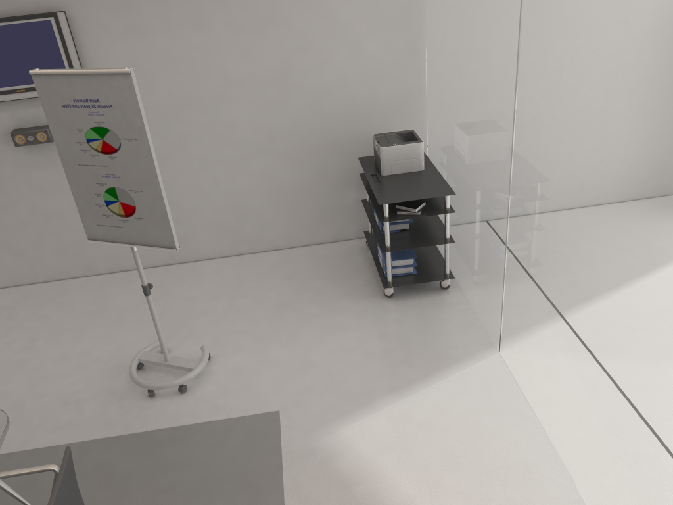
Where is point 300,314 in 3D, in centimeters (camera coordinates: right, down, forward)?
(-28, 49, 456)

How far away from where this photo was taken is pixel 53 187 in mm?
4951

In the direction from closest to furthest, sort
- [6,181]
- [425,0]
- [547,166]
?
[547,166]
[425,0]
[6,181]

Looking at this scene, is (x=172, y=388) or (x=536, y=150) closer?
(x=536, y=150)

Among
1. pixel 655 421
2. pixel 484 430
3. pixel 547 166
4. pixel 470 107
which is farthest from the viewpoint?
pixel 470 107

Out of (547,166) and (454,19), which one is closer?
(547,166)

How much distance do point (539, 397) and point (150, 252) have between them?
3605mm

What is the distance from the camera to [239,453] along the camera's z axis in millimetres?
3407

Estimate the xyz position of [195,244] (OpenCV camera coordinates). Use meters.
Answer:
(-1.30, -0.07, 5.38)

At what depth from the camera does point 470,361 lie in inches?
154

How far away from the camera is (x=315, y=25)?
180 inches

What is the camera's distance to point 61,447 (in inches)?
141

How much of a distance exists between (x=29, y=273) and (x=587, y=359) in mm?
4749

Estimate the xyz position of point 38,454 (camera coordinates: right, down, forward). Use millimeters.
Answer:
(-1810, 1227, 3539)

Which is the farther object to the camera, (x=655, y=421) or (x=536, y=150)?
(x=536, y=150)

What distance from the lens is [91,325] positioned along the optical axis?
4.70 metres

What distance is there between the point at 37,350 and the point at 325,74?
313cm

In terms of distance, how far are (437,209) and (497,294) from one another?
0.85 metres

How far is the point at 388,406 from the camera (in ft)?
11.9

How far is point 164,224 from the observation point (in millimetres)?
3399

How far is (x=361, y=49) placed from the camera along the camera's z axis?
4.71 meters

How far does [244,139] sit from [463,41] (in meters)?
2.02

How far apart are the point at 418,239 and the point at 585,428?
2.01 meters
